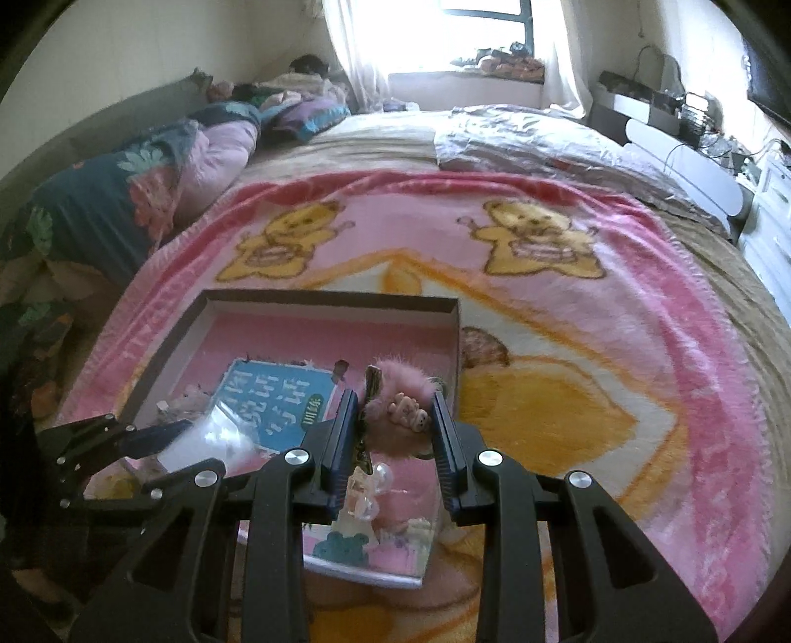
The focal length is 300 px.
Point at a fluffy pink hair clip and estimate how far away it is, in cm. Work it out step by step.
Position in the image: (396, 407)
Edges: (364, 404), (428, 412)
Span in pixels = √((428 − 364)² + (412 − 404)²) = 64 px
Physical span ≈ 2.4 cm
Distance from the camera = focal length × physical span ÷ span in pixels = 300 × 2.4 ÷ 64 = 11.2 cm
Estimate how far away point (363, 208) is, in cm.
47.8
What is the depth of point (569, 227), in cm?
38.8
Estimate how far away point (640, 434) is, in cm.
17.9
